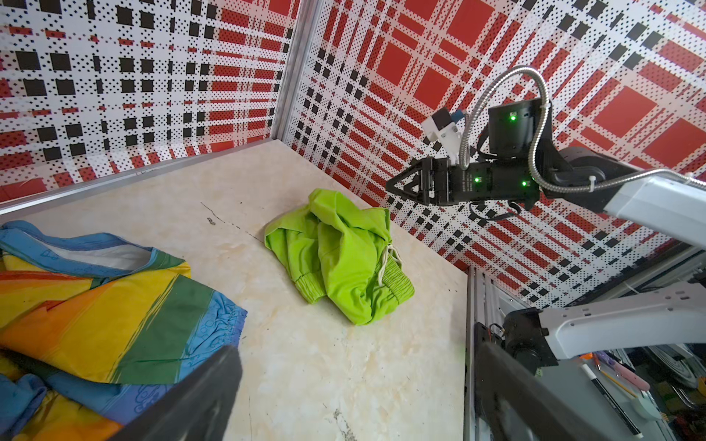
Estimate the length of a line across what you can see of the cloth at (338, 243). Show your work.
Real size ~ 24.8 cm
Edges: (309, 203), (389, 313)
Apparent size = sqrt((389 - 309)**2 + (313 - 203)**2) = 136 px
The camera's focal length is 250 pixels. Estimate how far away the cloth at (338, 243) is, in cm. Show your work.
Distance = focal length * real size / apparent size = 250 * 24.8 / 136 = 45.6 cm
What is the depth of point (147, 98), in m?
0.456
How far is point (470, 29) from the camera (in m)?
0.538
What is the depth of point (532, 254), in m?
0.680
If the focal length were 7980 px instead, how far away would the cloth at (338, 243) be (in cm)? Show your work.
Distance = focal length * real size / apparent size = 7980 * 24.8 / 136 = 1455.2 cm
